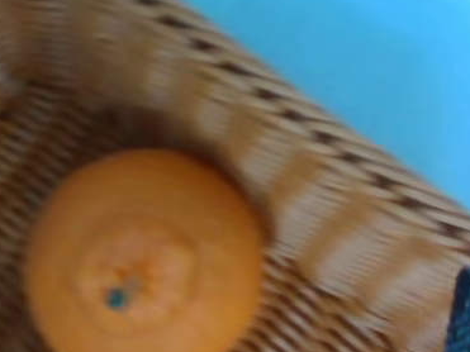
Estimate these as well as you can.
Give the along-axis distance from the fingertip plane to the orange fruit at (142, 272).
0.116 metres

